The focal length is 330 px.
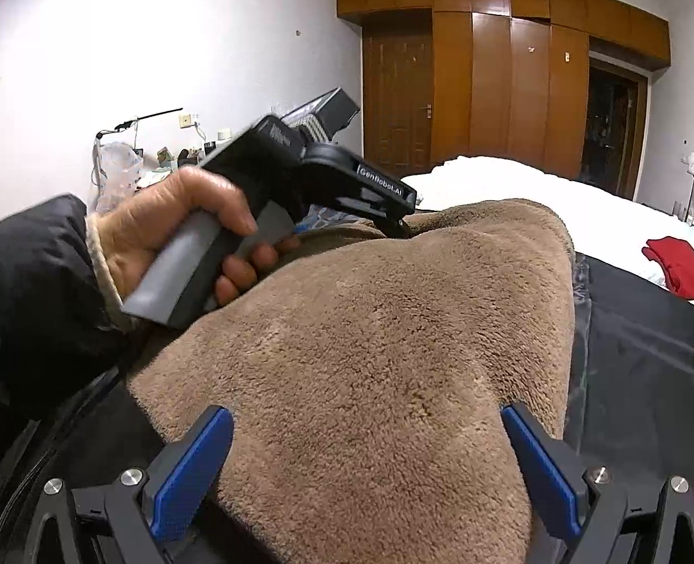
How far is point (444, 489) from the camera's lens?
7.7 cm

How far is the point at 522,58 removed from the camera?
2.189 metres

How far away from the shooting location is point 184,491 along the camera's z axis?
6.6cm

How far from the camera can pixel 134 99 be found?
4.533ft

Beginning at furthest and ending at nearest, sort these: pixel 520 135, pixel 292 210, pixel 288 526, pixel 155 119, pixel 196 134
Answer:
pixel 520 135 → pixel 196 134 → pixel 155 119 → pixel 292 210 → pixel 288 526

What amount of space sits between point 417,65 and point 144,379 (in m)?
4.057

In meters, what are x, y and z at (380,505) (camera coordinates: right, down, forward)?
(0.009, 0.064, 0.078)

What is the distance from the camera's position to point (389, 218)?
0.233m

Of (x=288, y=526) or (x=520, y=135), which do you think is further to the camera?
(x=520, y=135)

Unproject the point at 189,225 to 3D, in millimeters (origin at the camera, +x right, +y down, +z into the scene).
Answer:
(-91, -34, 172)

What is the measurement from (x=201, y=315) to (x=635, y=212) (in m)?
1.808

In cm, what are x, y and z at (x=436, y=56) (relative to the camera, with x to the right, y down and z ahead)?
(82.4, -225.8, 256.6)

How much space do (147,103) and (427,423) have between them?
2.166 metres

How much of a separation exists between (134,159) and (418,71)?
125.76 inches

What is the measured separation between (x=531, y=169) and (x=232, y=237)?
1894mm

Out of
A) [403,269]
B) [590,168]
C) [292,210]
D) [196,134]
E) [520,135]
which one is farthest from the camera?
[590,168]

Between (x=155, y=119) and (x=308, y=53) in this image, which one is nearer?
(x=155, y=119)

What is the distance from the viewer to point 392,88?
11.230ft

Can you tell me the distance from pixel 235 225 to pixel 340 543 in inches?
6.47

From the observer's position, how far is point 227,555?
10.9cm

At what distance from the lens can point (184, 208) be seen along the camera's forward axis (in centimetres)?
17.0

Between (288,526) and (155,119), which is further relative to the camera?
(155,119)

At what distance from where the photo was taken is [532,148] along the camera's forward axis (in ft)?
8.435
